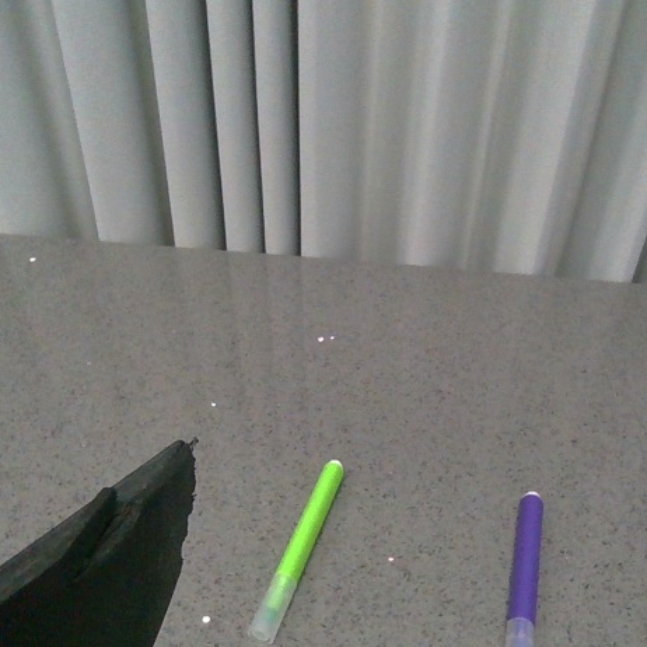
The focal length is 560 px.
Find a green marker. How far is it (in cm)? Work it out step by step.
Location: (301, 548)
Endpoints: (258, 640), (337, 461)
Apparent span = √((337 − 258)² + (640 − 461)²) = 196 px
True span ≈ 12.9 cm
Distance = focal length × true span / apparent span = 560 × 12.9 / 196 = 36.9 cm
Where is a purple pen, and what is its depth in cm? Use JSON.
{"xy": [524, 562], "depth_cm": 34.5}
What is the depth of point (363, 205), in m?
0.696
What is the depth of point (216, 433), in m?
0.445
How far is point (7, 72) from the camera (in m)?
0.649
